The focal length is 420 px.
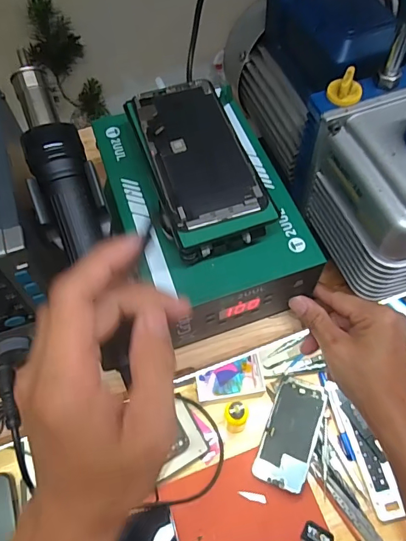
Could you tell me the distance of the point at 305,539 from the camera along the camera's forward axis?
0.57 meters

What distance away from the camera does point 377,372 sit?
0.34 meters

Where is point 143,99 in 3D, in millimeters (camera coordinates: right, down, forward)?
(-53, -152, 377)

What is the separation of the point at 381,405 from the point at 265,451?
329 mm

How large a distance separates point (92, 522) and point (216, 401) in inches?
19.09

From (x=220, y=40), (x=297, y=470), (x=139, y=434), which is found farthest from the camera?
(x=297, y=470)

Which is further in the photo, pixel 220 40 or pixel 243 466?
pixel 243 466

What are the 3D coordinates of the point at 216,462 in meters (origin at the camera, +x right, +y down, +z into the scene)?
(0.020, 0.283, 0.627)

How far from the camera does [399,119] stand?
316 millimetres

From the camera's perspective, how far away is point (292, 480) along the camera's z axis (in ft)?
1.97

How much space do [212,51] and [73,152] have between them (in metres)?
0.26

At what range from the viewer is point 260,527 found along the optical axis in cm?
58.4

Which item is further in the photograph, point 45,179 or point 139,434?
point 45,179

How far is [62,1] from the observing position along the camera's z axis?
1.28 meters

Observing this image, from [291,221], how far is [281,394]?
0.39 metres

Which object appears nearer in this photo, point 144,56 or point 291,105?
point 291,105

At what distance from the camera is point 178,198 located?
32.3 centimetres

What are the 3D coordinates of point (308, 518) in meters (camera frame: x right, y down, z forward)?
(0.145, 0.341, 0.584)

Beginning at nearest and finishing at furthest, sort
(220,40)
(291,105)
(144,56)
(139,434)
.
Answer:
(139,434)
(291,105)
(220,40)
(144,56)

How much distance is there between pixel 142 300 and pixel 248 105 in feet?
1.08

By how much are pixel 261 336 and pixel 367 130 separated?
0.675ft

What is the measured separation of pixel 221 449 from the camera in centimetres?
63.1

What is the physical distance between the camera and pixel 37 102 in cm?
32.1
